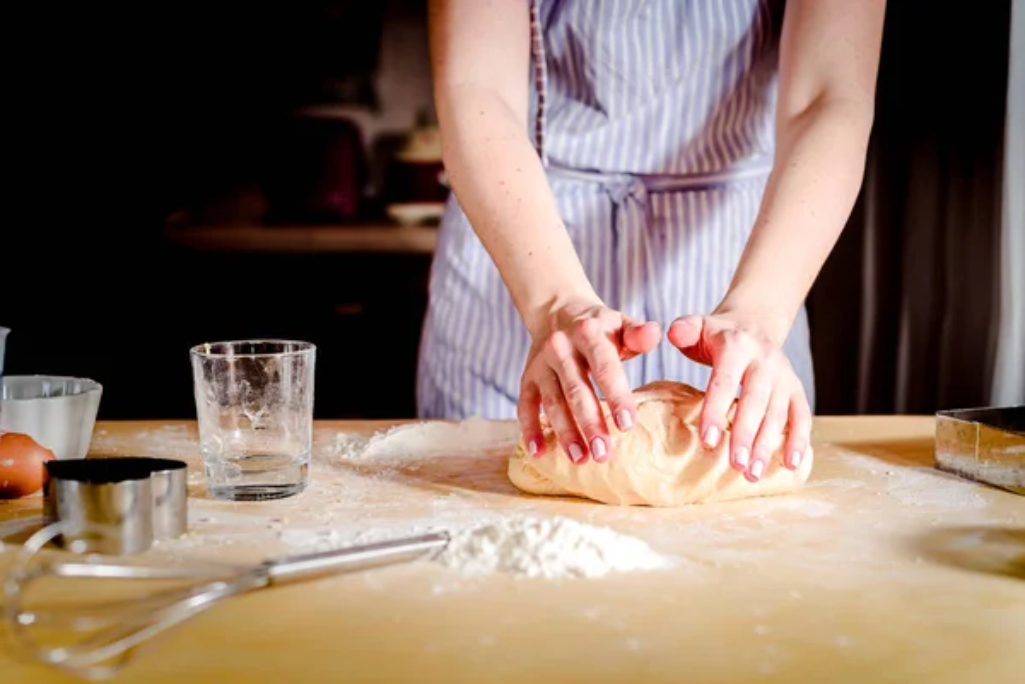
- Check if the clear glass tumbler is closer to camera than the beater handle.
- Nope
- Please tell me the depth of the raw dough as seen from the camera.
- 1042 millimeters
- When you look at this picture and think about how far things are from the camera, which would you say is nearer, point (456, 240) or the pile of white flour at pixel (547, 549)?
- The pile of white flour at pixel (547, 549)
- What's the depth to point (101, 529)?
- 931 millimeters
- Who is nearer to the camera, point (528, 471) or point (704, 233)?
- Point (528, 471)
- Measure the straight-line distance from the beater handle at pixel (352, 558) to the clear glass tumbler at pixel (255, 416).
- 171 millimeters
